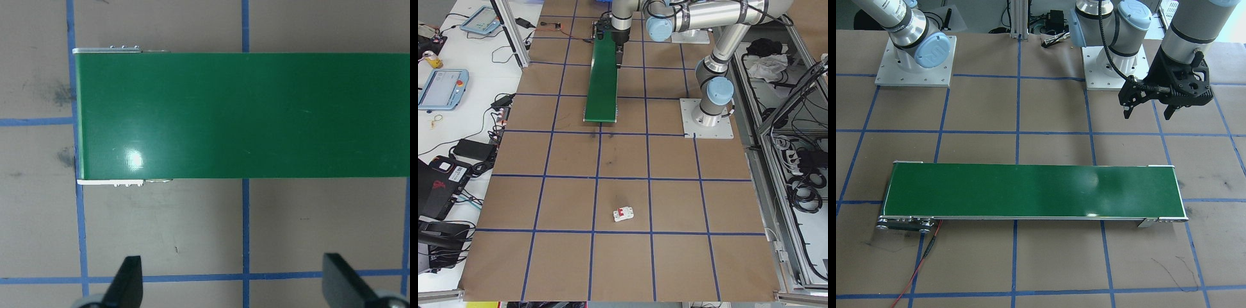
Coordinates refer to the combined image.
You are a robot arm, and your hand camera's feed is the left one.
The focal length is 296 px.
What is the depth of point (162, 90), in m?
0.351
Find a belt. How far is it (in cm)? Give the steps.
Location: (244, 115)
Edges: (242, 53), (242, 178)
Size in pixels = 178 - 53 = 125 px
True size: about 14.7 cm
Distance from the camera = focal length * true size / size in pixels = 296 * 14.7 / 125 = 34.8 cm
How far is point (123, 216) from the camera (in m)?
0.435
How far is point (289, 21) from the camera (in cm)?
41.5
